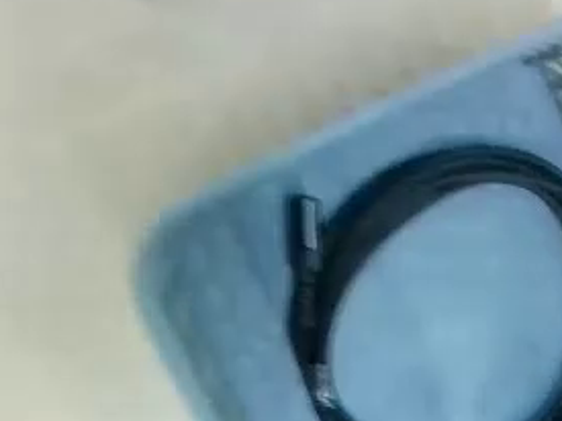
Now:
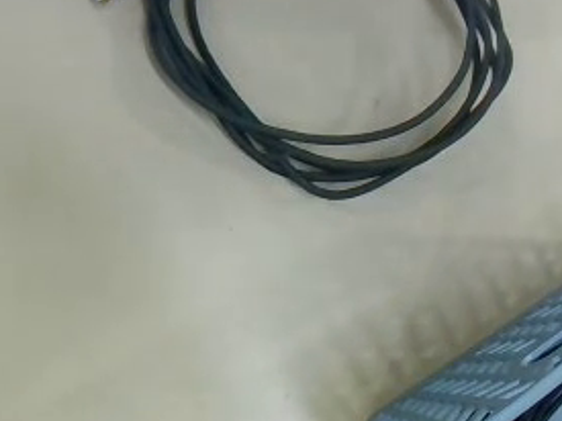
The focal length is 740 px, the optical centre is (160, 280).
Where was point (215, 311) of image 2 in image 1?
[11, 89]
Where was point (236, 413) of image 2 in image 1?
[28, 198]
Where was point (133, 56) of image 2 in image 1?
out of view
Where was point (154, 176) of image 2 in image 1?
out of view
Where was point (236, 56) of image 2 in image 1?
out of view
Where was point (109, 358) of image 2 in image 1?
out of view
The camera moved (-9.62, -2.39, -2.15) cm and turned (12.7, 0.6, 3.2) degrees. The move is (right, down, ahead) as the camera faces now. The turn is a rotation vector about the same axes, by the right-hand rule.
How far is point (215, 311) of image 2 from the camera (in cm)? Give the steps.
Same point in image 1: (11, 89)
Lens distortion: too large to triangulate
Depth by eye ≈ 34.2 cm
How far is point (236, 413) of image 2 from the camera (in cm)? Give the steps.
Same point in image 1: (28, 198)
Lens distortion: small
Corrected for the turn = (28, 198) rotated by (-12.7, -0.6, -3.2) degrees = (20, 370)
Shift in x = 20 - 236 = -216 px
Pixels from centre = 20 - 160 = -140 px
Depth = (focal length * move right - pixels from centre * move ahead) / shift = (740 * (-9.62) - (-140) * (-2.15)) / (-216) = (-7118.8 - 301) / (-216) = -7419.8 / (-216) = 34.4 cm
